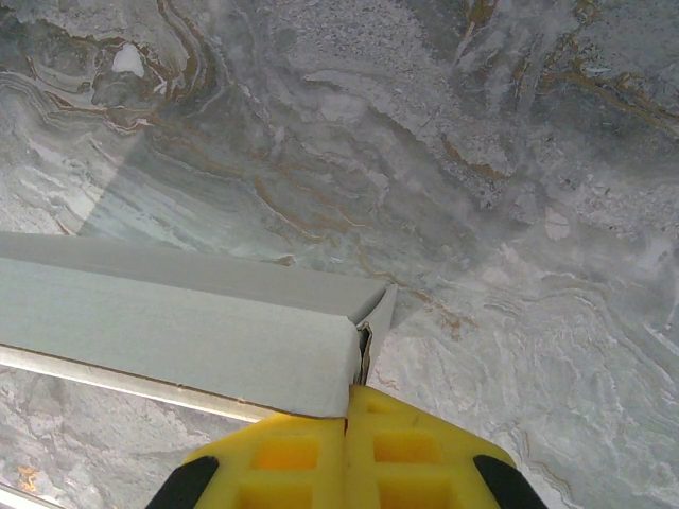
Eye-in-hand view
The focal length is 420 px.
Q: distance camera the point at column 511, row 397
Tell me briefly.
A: About 8.4in from the camera.
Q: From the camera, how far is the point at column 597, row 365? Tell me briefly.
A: Roughly 8.1in from the viewpoint.
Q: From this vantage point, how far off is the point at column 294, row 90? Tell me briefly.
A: Approximately 8.9in.
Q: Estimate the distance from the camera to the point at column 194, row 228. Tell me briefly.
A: About 9.5in.
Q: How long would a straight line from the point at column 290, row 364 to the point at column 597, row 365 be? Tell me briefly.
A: Looks like 7.3in.
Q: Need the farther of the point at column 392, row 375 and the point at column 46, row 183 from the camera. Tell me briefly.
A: Farther: the point at column 46, row 183
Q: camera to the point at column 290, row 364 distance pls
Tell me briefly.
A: 3.4in.
